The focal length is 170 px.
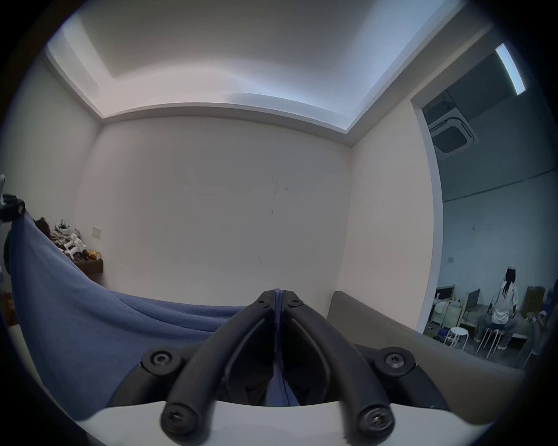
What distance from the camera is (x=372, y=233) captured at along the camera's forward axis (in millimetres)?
1020

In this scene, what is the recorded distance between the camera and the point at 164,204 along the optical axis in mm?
1170

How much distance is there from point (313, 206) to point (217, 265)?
904 mm

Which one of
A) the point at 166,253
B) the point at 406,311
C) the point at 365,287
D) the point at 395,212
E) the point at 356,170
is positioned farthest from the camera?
the point at 356,170

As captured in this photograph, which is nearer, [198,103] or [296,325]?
[296,325]

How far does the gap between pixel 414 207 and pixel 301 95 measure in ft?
4.733

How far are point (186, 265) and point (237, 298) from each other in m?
0.477

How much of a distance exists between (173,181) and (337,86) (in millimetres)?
1809

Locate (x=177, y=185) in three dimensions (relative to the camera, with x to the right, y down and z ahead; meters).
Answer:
(-0.860, -0.318, 1.202)

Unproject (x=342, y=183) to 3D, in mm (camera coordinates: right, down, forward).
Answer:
(581, -362, 1407)

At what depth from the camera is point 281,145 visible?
1.370m

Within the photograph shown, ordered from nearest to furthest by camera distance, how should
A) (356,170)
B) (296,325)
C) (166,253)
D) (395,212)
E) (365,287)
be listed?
(296,325), (395,212), (365,287), (166,253), (356,170)

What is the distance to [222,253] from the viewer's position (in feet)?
3.958

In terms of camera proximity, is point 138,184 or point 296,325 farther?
point 138,184

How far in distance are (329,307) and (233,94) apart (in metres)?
2.160

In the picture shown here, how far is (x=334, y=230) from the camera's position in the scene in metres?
1.347

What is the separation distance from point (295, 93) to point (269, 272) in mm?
1703

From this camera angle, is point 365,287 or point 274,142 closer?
point 365,287

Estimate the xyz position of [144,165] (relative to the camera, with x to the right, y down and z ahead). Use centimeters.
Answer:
(-127.9, -54.9, 116.6)

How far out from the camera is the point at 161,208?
1163 millimetres

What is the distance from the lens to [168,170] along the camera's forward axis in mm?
1199

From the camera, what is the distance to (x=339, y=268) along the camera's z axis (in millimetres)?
1316

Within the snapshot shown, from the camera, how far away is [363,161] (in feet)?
4.110
